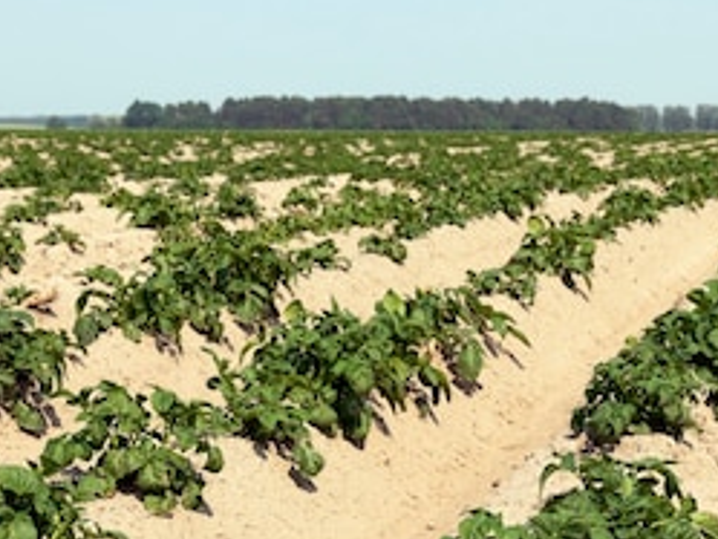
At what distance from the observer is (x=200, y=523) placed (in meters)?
8.72

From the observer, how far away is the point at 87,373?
1159 cm

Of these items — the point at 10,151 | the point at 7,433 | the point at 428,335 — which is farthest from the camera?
the point at 10,151

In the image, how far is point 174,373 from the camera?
12.3 m

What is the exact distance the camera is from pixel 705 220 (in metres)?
28.8

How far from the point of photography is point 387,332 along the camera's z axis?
38.1ft

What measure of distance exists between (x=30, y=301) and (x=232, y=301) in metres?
2.06

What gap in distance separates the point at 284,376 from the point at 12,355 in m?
2.16

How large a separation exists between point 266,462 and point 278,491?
11.1 inches

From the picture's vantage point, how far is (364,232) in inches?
810

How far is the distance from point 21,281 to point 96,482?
873cm

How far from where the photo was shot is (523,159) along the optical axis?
4461 centimetres

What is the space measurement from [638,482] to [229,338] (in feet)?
22.3

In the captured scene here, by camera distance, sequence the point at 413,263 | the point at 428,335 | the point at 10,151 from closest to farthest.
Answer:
the point at 428,335 < the point at 413,263 < the point at 10,151

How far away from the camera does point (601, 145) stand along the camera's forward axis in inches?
2728

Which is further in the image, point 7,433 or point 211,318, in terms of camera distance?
point 211,318

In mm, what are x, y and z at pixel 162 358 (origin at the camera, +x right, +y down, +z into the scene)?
(-1893, 861, 12404)

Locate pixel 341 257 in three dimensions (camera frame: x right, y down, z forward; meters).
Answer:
(-0.22, -0.16, 17.14)

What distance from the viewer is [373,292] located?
662 inches

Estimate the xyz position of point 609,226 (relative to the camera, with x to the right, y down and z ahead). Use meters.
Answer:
(4.42, -0.76, 21.67)

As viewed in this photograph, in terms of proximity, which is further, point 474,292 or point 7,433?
point 474,292

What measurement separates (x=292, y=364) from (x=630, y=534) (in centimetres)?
501
